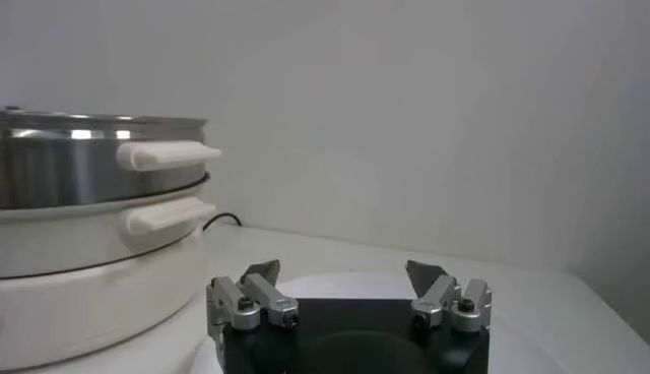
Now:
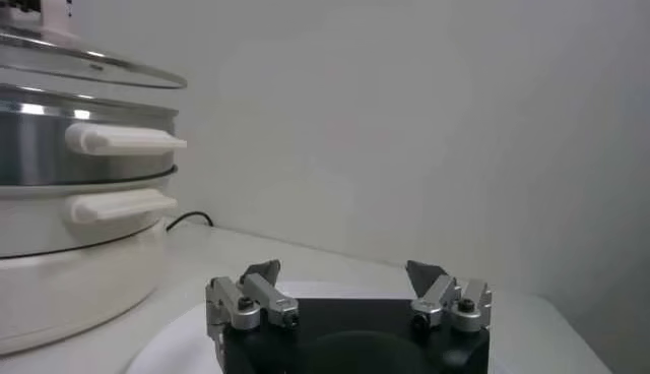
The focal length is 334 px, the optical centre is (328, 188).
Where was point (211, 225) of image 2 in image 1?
[240, 224]
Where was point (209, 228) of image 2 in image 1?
[238, 227]
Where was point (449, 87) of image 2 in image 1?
[464, 72]
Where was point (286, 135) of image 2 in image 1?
[305, 132]
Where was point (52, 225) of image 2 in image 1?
[109, 238]
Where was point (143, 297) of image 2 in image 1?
[190, 297]
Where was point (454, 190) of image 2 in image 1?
[475, 174]
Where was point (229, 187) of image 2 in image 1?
[253, 187]
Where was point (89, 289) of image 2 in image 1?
[145, 293]
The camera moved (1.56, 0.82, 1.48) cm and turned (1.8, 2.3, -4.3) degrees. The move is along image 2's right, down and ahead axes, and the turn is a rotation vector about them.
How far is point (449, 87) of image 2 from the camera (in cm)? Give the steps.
In image 1: (464, 72)
Lens distortion: small
Without the rotation = (464, 72) rotated by (-1.8, -2.3, 4.3) degrees = (455, 95)
Parallax in y = 95 − 87 = 8 px, too small to triangulate
Depth by eye ≈ 51.8 cm
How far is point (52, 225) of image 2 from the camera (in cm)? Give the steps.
In image 1: (109, 238)
Lens distortion: small
Without the rotation = (109, 238) rotated by (-1.8, -2.3, 4.3) degrees = (85, 233)
Parallax in x = 85 − 52 = 33 px
Pixels from centre = 85 − 328 = -243 px
Depth = (focal length × move right − pixels from centre × move ahead) / parallax = (334 × 1.56 − (-243) × 1.48) / 33 = (521.04 − (-359.64)) / 33 = 880.68 / 33 = 26.7 cm
